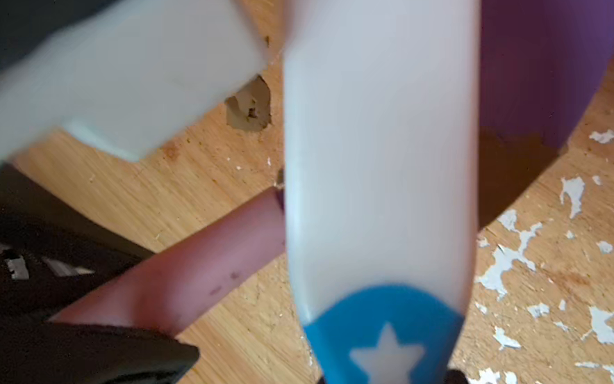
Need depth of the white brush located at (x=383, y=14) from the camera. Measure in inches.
2.5in.
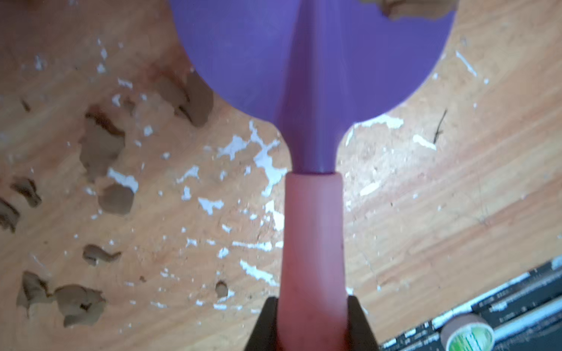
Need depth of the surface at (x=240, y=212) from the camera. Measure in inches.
7.2in.
